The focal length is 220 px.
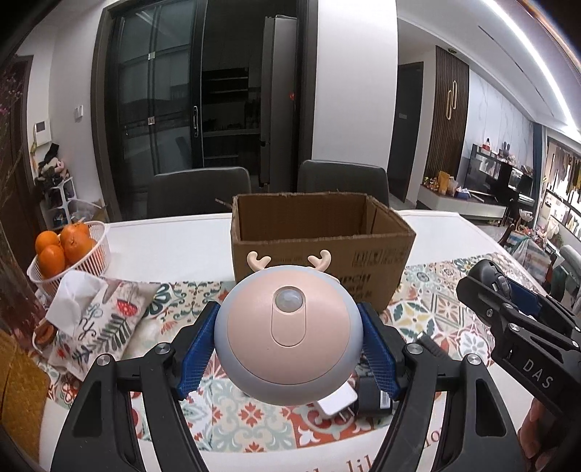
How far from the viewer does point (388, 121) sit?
49.81 inches

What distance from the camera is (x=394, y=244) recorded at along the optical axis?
25.3 centimetres

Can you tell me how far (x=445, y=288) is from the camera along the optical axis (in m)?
0.378

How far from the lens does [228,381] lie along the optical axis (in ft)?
0.773

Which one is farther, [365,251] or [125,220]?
[125,220]

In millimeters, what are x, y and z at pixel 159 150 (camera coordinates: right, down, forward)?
(-894, -670, 1260)

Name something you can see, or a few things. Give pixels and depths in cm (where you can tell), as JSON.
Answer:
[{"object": "round deer night light", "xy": [288, 335], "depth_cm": 8.1}, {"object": "open cardboard box", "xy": [316, 249]}]

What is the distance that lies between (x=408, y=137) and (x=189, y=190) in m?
3.095

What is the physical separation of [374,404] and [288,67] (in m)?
1.707

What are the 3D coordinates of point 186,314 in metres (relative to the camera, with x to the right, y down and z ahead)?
(-0.163, 0.107, 0.319)

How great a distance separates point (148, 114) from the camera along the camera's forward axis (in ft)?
3.589

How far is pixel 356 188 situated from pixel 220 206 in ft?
1.666

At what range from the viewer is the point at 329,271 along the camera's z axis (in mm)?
256

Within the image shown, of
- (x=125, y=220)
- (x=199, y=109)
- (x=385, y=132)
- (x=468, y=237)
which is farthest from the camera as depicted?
(x=125, y=220)

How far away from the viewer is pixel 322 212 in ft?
1.205

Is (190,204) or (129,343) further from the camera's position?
(190,204)

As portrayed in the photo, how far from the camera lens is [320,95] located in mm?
1130

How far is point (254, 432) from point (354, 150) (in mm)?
1546
